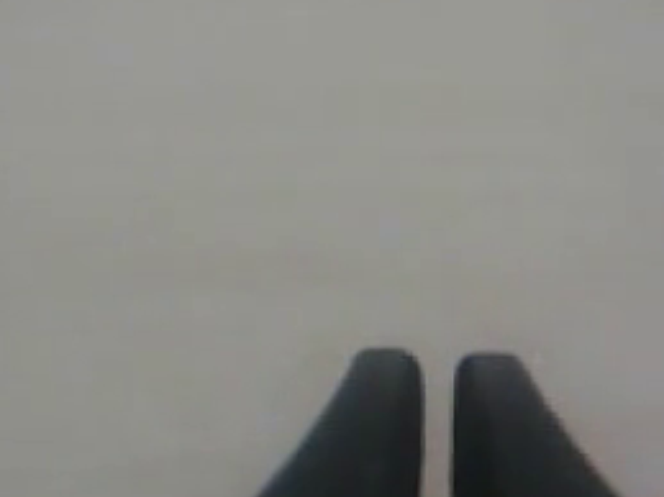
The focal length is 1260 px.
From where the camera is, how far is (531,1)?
562mm

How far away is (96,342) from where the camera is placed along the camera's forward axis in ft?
1.334

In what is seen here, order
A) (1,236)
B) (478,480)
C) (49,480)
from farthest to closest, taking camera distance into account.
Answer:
(1,236), (49,480), (478,480)

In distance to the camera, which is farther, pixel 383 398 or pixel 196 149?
pixel 196 149

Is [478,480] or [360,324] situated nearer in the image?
[478,480]

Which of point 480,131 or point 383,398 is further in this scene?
point 480,131

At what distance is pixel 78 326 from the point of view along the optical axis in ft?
1.354

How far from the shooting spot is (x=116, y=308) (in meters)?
0.418

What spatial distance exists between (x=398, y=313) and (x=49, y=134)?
17.6 cm

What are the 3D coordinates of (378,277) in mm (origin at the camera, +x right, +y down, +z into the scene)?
(15, 10, 419)

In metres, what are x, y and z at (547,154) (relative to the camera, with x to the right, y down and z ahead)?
(0.080, -0.035, 0.466)

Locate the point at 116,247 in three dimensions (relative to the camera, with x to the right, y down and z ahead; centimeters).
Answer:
(-7.3, -0.1, 44.3)

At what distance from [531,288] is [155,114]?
18.1 cm

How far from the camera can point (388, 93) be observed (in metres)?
0.508

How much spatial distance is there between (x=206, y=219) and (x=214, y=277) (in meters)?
0.033

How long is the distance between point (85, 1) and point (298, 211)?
0.646 feet

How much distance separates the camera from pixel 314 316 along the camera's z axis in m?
0.407

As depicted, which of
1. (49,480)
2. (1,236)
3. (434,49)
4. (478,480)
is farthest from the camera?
(434,49)

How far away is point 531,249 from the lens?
16.65 inches

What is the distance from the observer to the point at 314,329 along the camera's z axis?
0.402 meters

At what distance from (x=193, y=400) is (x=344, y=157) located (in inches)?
5.08

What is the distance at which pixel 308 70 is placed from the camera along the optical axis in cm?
52.6

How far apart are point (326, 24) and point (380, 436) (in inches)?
18.60
